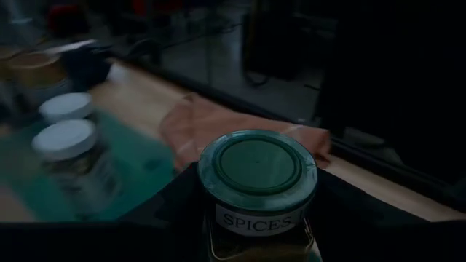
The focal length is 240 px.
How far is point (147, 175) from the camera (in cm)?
31.7
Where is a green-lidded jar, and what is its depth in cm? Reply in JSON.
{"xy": [258, 168], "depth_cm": 8.6}
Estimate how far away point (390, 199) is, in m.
0.301
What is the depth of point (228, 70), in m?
2.562
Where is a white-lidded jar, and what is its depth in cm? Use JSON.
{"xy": [71, 151], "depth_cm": 20.4}
